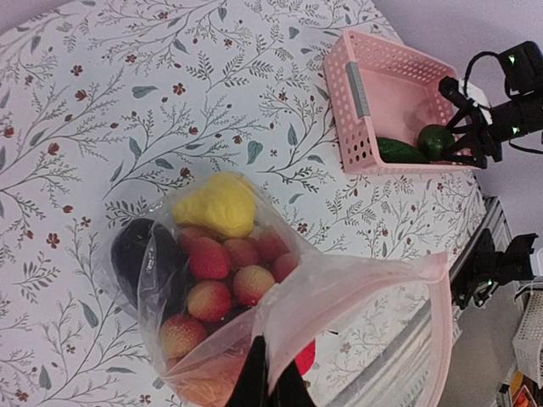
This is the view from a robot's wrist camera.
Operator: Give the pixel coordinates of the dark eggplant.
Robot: [137, 259]
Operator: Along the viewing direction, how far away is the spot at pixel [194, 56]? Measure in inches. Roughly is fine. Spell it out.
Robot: Fourteen inches
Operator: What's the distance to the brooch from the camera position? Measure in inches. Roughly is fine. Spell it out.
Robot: Not in the image
